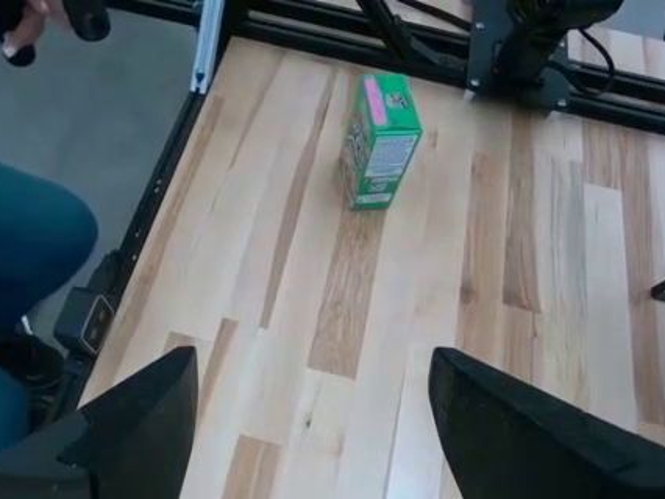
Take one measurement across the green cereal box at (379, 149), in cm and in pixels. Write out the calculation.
True span ≈ 13.1 cm
Endpoints: (365, 207), (398, 75)
Apparent span = sqrt((398 - 365)^2 + (207 - 75)^2) = 136 px
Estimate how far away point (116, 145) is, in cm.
159.1
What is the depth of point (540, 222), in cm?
56.0
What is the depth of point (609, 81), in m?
0.637
